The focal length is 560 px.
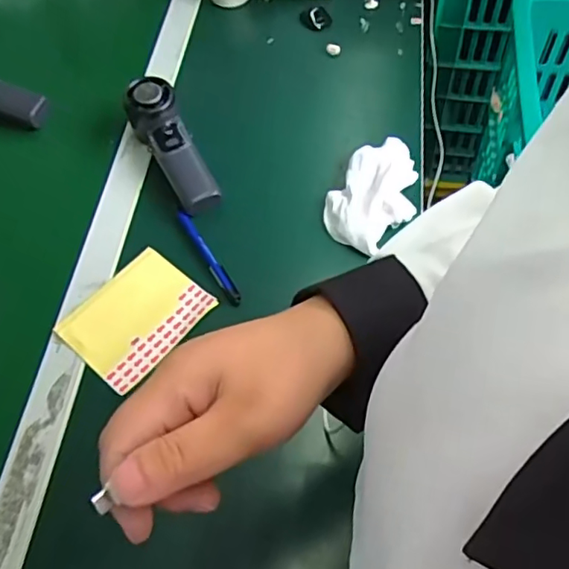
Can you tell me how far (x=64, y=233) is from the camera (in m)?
0.811

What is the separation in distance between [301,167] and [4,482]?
18.11 inches

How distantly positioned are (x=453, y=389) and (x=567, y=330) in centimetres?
3.7

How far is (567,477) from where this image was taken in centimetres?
13.8

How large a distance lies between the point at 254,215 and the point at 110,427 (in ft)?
1.689

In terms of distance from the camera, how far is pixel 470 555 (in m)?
0.154

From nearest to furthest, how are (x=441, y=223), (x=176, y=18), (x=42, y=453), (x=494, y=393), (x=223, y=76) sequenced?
(x=494, y=393) < (x=441, y=223) < (x=42, y=453) < (x=223, y=76) < (x=176, y=18)

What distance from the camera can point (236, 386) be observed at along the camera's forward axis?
224 mm

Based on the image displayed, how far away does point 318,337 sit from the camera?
9.72 inches

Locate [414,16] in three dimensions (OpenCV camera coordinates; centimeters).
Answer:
(16.5, -34.0, 71.7)

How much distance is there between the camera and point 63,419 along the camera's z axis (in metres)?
0.481

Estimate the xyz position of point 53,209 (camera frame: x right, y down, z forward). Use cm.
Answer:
(-32.6, -10.5, 79.5)

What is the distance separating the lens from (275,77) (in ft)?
2.269

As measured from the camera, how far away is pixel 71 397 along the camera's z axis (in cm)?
49.2

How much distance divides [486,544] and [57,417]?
41.8 cm

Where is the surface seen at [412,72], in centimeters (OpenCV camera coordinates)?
(15.6, -25.8, 68.7)

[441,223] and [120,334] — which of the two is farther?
[120,334]

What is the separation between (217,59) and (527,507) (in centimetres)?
64.7

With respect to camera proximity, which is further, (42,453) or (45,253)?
(45,253)

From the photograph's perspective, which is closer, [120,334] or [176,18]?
[120,334]

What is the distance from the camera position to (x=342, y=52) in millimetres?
698

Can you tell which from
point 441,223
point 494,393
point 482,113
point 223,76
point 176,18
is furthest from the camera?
point 482,113

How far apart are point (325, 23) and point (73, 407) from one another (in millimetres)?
557
